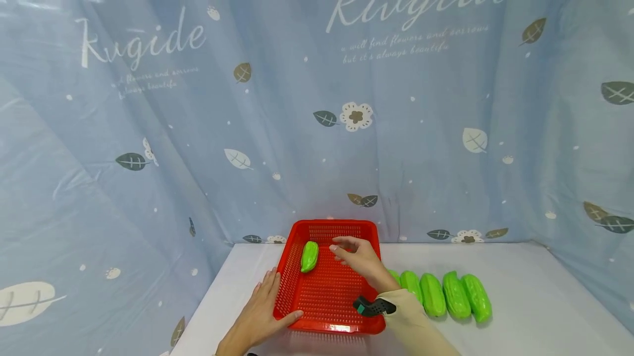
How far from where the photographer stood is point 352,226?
2.369 feet

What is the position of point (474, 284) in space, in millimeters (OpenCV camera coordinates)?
(382, 292, 565)

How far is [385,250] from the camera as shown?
2.444 ft

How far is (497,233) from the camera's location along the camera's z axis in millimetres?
697

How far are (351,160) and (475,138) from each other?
11.82 inches

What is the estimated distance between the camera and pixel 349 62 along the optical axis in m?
0.494

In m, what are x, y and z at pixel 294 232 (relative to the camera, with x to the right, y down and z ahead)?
(-0.076, 0.187, 0.708)

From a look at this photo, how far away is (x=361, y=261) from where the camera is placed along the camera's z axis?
0.444 m

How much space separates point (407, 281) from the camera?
594 millimetres

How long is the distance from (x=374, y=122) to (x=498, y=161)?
1.132 feet

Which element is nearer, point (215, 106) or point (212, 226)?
point (215, 106)

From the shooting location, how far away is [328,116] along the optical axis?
57.2cm

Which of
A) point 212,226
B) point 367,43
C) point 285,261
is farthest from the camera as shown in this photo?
point 212,226

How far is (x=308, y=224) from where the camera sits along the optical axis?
2.449ft

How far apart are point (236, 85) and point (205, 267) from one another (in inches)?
22.93

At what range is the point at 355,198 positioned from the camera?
2.260ft

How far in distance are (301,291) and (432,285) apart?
340 millimetres

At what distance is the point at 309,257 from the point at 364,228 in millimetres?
189

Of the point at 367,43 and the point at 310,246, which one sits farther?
the point at 310,246

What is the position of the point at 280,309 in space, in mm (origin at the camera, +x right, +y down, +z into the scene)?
(-93, 348, 544)

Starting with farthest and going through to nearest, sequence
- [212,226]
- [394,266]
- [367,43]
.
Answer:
[212,226] → [394,266] → [367,43]

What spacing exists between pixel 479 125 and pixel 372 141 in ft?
0.827

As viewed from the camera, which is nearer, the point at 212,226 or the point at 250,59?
the point at 250,59
